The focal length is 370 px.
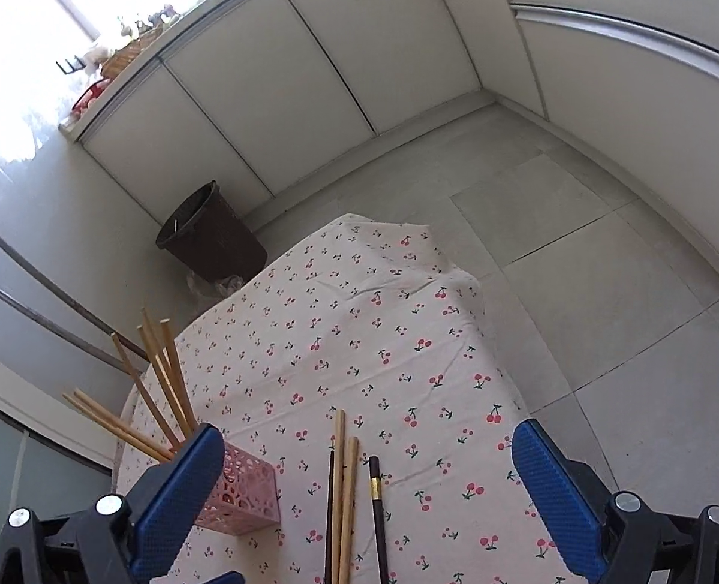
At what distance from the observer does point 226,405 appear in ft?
1.440

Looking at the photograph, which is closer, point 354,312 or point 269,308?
point 354,312

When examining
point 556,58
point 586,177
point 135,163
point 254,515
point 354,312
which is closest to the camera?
point 254,515

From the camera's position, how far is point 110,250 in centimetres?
91.4

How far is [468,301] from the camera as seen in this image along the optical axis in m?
0.404

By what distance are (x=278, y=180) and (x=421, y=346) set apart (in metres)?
1.001

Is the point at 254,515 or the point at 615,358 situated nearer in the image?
the point at 254,515

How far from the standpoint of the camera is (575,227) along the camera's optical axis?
65.9 cm

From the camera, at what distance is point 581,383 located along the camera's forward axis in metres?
0.481

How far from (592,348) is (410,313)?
1.125 ft

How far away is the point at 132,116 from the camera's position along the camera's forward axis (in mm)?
910

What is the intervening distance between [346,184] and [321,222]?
17.7 centimetres

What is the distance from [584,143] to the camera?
0.684 metres

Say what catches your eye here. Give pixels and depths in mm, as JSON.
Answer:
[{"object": "brown waste bin", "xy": [211, 241], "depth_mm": 988}, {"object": "pink lattice holder", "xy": [241, 490], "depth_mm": 287}]

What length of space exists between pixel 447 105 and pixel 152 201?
105.6cm

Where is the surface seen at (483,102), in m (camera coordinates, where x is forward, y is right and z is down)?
(1.107, 0.417, -0.664)

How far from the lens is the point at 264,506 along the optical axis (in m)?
0.300

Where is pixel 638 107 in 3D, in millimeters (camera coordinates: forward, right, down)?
(421, 450, -318)
